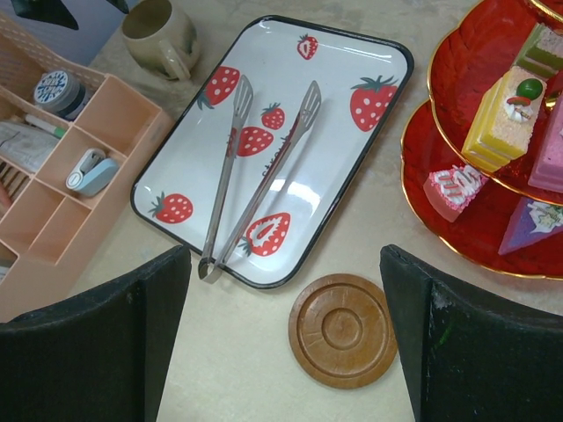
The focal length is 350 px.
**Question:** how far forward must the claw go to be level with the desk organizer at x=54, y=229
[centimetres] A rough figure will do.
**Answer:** 18

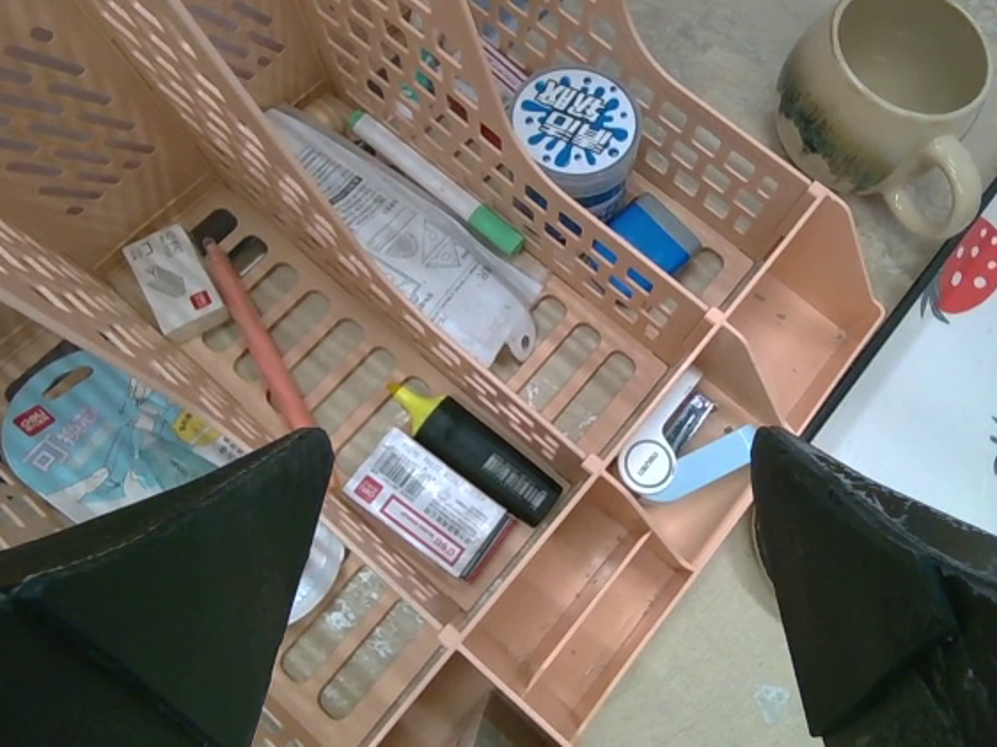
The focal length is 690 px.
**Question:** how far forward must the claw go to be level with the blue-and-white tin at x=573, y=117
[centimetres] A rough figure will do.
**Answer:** 21

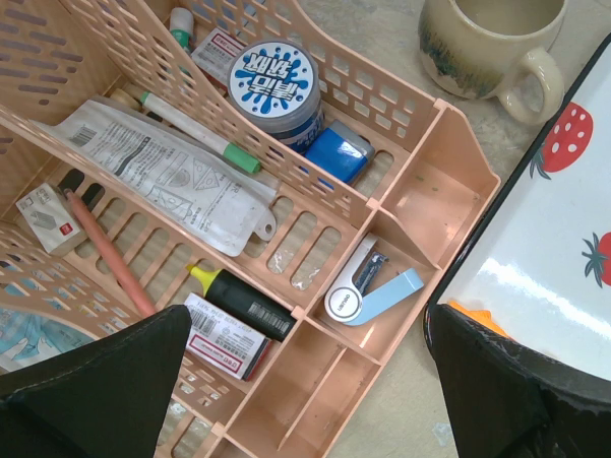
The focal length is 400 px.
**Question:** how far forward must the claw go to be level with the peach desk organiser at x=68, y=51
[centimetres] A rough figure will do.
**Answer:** 22

